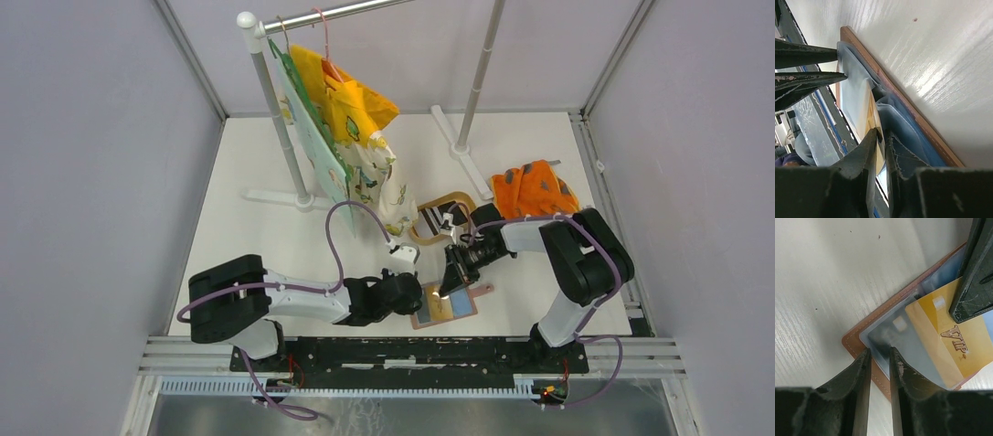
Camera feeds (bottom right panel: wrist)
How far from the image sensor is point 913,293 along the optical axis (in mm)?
159

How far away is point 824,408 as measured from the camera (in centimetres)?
4.1

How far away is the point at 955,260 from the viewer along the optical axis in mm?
161

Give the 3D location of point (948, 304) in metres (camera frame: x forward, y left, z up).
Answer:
(0.153, -0.050, 0.017)

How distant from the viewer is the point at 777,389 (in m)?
0.03

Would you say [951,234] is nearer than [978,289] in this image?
No

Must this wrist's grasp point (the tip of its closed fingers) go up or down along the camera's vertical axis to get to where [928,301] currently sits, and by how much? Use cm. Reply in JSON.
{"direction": "up", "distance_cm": 3.9}

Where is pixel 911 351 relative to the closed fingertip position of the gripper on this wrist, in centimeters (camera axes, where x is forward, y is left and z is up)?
(0.9, -2.5, -0.1)

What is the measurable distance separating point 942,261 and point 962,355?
81 millimetres

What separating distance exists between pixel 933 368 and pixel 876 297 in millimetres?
76

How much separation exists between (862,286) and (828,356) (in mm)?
59

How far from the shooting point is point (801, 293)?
0.14 metres

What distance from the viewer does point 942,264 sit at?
16.1cm

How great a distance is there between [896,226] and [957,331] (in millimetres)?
97

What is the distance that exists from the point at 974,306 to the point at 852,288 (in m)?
0.09

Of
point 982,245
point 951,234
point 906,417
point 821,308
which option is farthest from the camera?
point 951,234

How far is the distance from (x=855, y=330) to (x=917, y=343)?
51mm

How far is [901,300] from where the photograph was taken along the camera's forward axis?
156 millimetres

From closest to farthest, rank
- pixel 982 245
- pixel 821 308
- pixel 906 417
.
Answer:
pixel 906 417
pixel 982 245
pixel 821 308

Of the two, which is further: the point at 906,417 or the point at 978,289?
the point at 978,289

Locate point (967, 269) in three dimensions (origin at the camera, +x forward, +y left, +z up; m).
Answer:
(0.135, -0.057, 0.039)

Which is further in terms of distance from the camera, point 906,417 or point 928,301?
point 928,301

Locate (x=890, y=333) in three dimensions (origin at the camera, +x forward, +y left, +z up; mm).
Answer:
(153, -5, -5)

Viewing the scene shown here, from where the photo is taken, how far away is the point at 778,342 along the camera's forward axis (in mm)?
138

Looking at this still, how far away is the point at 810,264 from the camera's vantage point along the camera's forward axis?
13.7 centimetres

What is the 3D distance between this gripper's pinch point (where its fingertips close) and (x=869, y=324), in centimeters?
2.2

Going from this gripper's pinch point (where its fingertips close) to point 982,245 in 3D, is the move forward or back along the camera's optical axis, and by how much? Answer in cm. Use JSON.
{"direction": "back", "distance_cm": 3.0}
